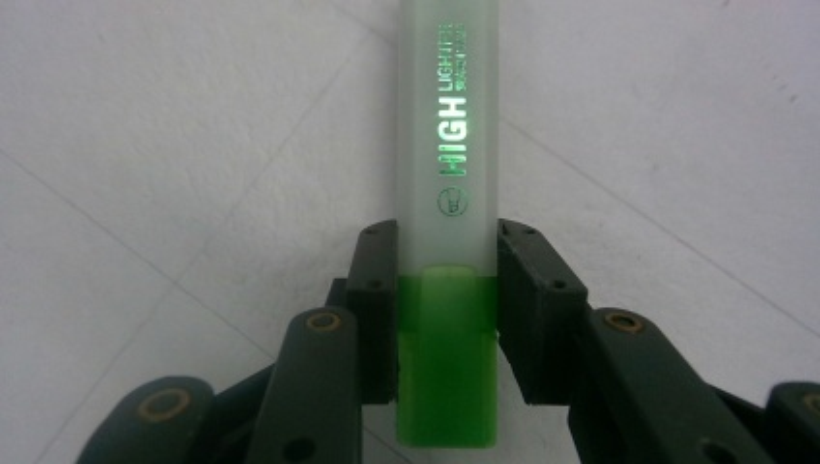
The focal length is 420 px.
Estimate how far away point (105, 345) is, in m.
0.117
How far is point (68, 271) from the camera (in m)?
0.118
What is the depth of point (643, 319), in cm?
7.0
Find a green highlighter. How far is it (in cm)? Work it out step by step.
Pixel: (447, 240)
Opposite edges: (396, 223), (495, 224)
Size in pixels = √((495 - 396)² + (224 - 223)²) = 99 px
True size ≈ 2.1 cm
Depth = focal length × true size / size in pixels = 420 × 2.1 / 99 = 8.9 cm
